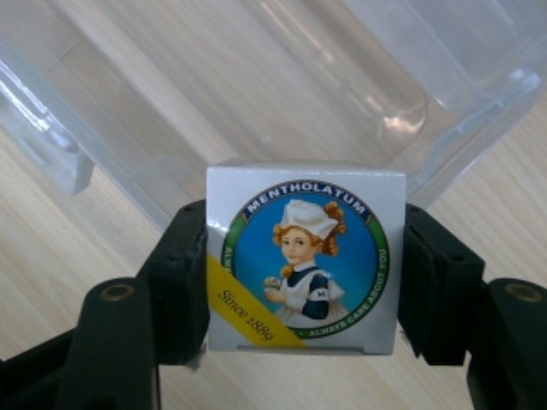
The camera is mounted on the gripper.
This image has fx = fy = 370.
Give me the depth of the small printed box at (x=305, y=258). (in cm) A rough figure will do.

roughly 9 cm

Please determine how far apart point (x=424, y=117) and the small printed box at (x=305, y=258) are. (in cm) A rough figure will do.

roughly 23 cm

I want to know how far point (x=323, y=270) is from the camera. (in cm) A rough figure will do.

roughly 9 cm

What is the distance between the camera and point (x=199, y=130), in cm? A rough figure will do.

roughly 26 cm

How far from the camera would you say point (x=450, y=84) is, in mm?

roughly 272 mm

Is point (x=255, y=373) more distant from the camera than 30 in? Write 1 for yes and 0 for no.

0

